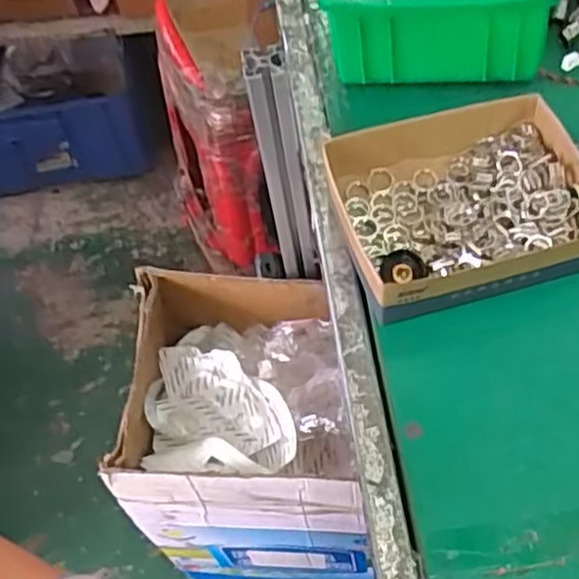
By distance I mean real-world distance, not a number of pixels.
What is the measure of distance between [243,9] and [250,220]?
1.061ft

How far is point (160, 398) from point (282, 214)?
0.934 ft

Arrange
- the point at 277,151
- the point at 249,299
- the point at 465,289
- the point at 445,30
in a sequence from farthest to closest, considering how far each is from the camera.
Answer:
the point at 249,299, the point at 277,151, the point at 445,30, the point at 465,289

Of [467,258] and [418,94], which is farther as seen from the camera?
[418,94]

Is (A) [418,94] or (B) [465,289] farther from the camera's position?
(A) [418,94]

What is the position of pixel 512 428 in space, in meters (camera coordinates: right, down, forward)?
(0.142, 0.088, 0.425)

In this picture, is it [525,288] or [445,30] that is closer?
[525,288]

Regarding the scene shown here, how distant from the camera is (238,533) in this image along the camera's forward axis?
0.857m

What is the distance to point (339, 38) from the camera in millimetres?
580

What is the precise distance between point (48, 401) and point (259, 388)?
26.43 inches

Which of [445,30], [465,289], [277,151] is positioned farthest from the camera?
[277,151]

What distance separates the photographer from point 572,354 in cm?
45.6

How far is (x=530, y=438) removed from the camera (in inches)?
16.49

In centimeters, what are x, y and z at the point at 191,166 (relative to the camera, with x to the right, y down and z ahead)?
(-16.7, -20.7, 136.9)

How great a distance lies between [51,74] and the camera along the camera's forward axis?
1615mm

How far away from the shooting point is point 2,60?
5.077ft

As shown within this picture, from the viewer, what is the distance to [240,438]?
84.2 cm

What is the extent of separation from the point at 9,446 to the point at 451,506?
1147 millimetres

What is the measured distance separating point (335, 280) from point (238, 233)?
762 mm

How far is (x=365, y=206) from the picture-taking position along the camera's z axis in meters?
0.527

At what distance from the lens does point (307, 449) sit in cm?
87.2

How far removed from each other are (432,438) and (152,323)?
1.720 feet

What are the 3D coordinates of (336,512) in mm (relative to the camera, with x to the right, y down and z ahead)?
(53, 255, 773)
